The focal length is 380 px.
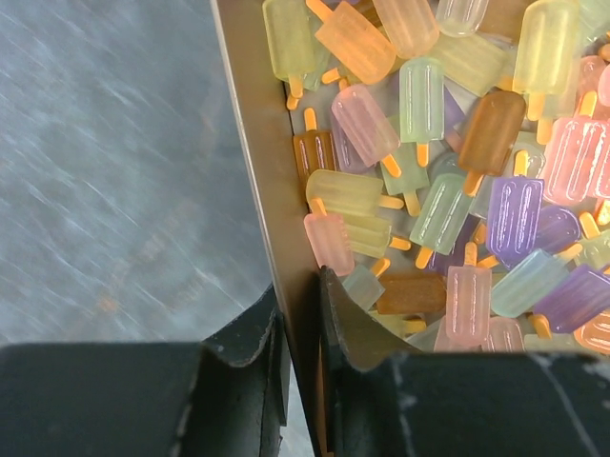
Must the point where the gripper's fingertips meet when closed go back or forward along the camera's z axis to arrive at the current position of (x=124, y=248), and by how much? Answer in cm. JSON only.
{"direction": "forward", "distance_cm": 2.3}

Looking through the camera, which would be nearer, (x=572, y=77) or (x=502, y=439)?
(x=502, y=439)

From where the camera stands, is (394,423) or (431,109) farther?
(431,109)

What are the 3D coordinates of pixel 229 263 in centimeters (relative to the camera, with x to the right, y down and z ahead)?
(-3.5, 1.5, 16.2)

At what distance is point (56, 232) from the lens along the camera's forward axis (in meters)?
0.178

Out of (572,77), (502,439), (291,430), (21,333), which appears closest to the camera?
(502,439)

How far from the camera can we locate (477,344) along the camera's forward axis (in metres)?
0.140

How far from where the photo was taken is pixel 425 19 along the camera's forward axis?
12.0 centimetres

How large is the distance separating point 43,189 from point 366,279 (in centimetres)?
15.5

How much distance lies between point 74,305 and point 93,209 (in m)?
0.053

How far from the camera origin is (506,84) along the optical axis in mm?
122

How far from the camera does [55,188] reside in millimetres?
172

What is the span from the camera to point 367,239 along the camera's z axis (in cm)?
14.2

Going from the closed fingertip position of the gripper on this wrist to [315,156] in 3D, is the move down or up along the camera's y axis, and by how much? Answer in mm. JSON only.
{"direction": "up", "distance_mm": 45}

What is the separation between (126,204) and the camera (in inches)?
6.54

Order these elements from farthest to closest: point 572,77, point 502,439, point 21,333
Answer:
point 21,333 > point 572,77 > point 502,439

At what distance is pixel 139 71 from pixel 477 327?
16.6 centimetres

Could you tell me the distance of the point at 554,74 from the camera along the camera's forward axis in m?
0.116

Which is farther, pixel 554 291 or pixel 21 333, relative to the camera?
pixel 21 333

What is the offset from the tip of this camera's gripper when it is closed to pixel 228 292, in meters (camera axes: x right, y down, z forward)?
(-0.035, 0.009, 0.017)

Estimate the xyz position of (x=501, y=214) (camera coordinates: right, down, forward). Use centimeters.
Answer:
(6.7, -0.5, 13.1)

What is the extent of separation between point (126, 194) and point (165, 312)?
0.188 ft

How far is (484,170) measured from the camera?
0.416 ft

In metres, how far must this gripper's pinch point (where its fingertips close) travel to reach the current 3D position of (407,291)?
0.040

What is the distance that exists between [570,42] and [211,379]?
139mm

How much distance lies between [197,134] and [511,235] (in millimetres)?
125

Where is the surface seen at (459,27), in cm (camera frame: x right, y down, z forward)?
(4.8, -6.5, 11.9)
